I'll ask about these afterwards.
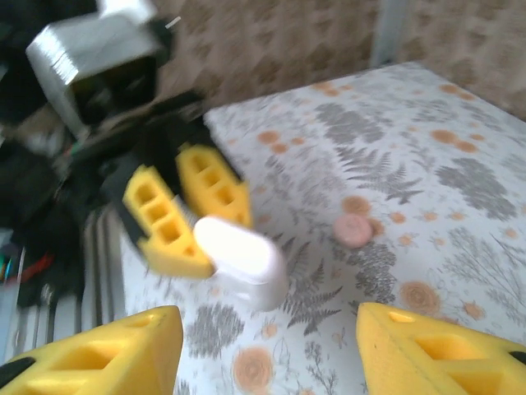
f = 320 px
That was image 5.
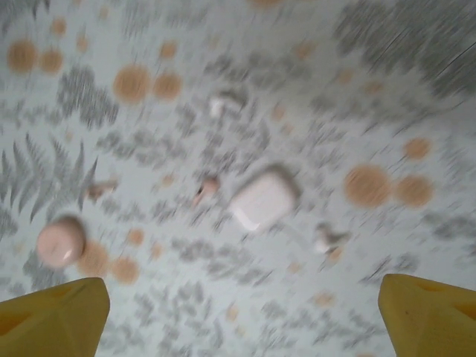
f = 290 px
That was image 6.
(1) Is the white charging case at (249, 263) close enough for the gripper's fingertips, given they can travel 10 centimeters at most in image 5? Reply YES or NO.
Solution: YES.
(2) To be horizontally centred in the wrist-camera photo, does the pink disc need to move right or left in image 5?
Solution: left
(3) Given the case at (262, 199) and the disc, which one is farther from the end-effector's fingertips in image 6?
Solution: disc
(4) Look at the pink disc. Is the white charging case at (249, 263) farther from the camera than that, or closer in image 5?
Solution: closer
